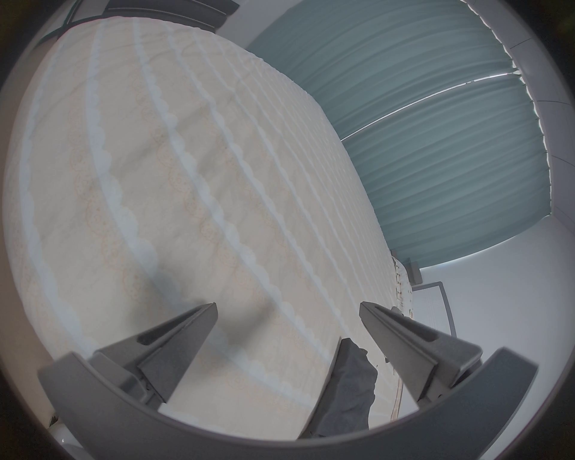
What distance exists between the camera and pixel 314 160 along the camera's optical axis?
1.308 feet

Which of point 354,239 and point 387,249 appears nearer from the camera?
point 354,239

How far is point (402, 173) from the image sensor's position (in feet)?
3.946

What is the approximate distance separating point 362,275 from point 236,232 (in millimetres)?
408

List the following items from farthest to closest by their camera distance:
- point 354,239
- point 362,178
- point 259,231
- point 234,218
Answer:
point 362,178
point 354,239
point 259,231
point 234,218

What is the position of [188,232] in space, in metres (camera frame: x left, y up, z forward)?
(0.084, -0.002, 0.119)

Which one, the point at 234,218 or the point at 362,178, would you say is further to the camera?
the point at 362,178

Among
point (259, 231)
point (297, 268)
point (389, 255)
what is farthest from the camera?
point (389, 255)

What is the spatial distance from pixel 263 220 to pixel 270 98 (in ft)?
1.180

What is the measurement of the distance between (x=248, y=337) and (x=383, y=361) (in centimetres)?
65.7

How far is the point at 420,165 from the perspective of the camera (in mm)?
1092

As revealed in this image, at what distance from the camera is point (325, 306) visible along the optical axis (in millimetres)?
238

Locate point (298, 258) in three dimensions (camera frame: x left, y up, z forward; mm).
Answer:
(-17, -41, 222)

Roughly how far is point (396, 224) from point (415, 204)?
29.1 centimetres

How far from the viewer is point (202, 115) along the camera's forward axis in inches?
6.14

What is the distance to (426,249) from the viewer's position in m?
1.398

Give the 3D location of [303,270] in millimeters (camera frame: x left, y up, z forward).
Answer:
(-23, -59, 221)

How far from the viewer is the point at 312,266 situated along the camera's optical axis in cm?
24.2

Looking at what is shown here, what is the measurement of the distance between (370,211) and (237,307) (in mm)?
1043

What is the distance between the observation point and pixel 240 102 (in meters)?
0.225

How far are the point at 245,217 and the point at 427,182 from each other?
1.723 metres

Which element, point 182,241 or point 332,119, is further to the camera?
point 332,119

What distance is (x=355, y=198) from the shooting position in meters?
0.682
